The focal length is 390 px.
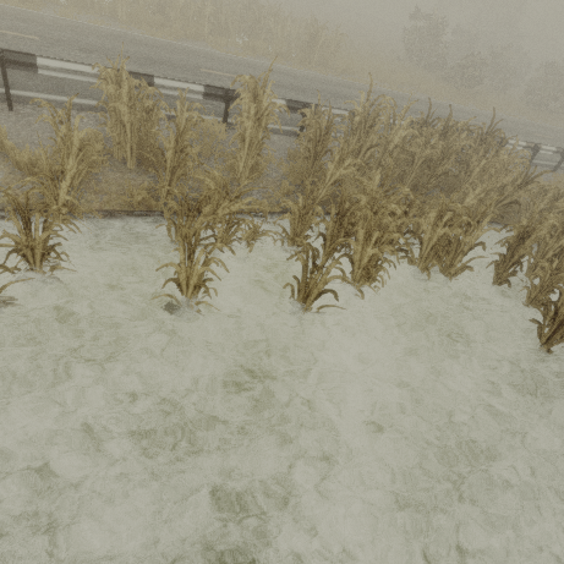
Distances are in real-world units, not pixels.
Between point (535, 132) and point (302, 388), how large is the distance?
22.4 meters

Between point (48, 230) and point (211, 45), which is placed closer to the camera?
point (48, 230)

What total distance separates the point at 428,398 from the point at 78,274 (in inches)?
211

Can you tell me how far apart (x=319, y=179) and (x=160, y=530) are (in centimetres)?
698

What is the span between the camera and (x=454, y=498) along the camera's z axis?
14.3 ft

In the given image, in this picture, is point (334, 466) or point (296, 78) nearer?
point (334, 466)

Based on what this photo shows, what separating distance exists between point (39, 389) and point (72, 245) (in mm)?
2381

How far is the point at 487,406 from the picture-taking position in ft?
18.0

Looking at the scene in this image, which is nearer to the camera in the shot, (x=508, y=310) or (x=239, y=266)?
(x=239, y=266)

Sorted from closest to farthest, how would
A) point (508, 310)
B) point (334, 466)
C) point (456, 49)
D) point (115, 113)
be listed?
1. point (334, 466)
2. point (115, 113)
3. point (508, 310)
4. point (456, 49)

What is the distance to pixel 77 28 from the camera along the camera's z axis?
40.4 ft

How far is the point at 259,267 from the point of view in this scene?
7087 millimetres

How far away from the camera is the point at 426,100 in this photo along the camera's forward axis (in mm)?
19412

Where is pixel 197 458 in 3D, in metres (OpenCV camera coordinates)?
(-0.90, 1.90, 4.17)

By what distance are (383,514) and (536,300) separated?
212 inches

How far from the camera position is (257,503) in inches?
155

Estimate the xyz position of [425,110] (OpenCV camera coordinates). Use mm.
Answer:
(6223, -7360, 16989)

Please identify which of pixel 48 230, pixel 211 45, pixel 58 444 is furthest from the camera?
pixel 211 45

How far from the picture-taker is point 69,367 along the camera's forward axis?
467cm

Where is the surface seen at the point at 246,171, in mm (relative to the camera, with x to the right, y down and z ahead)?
(-637, -2023, 7418)

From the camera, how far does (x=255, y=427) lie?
4.60m

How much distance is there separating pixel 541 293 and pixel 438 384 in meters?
3.23
